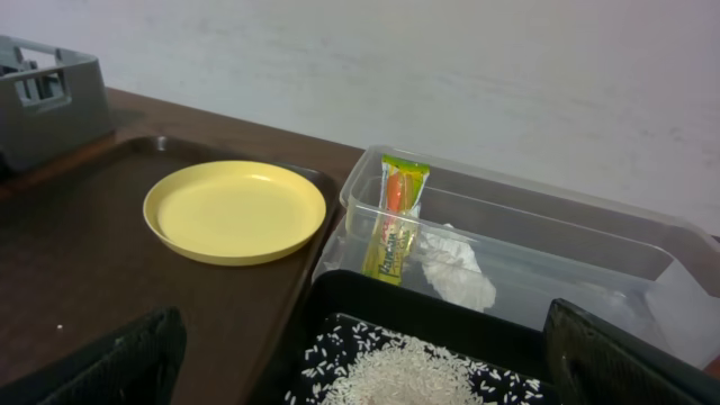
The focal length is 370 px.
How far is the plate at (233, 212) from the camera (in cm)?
36.8
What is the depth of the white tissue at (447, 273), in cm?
32.6
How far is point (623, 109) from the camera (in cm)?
50.2
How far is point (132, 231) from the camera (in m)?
0.354
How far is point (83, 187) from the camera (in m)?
0.401
